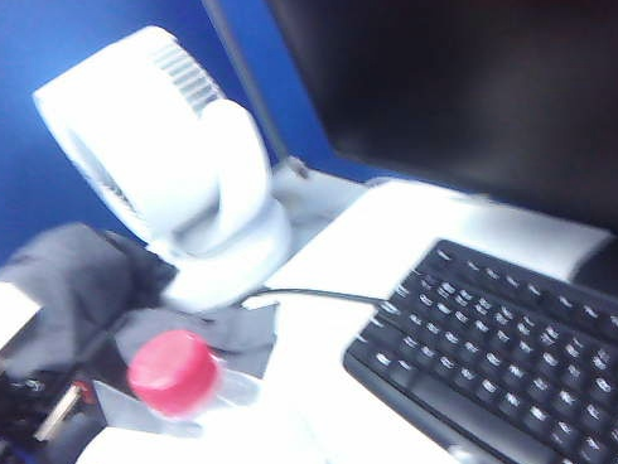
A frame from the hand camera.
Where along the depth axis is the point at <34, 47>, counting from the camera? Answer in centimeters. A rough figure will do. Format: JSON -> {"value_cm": 68}
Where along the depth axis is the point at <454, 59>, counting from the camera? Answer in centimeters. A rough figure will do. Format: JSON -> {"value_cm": 33}
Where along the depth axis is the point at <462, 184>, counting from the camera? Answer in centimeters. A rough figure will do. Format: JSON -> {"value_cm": 40}
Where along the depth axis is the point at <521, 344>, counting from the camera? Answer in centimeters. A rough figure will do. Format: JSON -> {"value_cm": 41}
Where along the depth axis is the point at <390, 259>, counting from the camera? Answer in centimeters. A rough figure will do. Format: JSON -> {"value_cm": 58}
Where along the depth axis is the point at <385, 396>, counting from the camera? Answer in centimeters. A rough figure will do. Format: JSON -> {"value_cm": 44}
